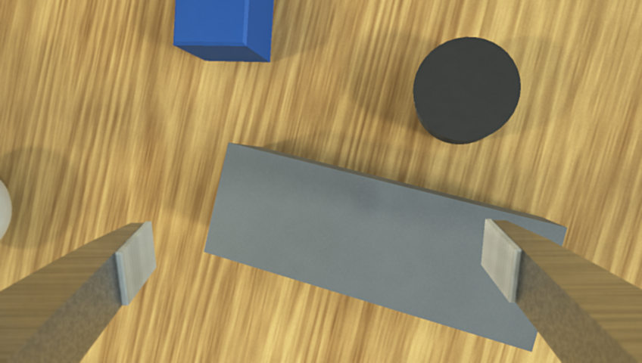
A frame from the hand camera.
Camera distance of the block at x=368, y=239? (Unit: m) 0.184 m
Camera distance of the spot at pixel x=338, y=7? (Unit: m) 0.223 m
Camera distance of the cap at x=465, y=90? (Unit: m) 0.184 m
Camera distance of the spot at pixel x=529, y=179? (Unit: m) 0.207 m
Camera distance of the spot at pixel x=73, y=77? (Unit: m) 0.254 m
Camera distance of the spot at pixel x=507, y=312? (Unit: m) 0.174 m
